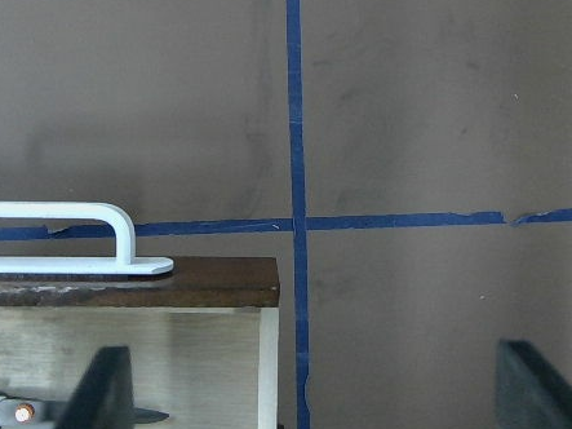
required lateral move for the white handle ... left
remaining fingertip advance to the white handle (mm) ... 143
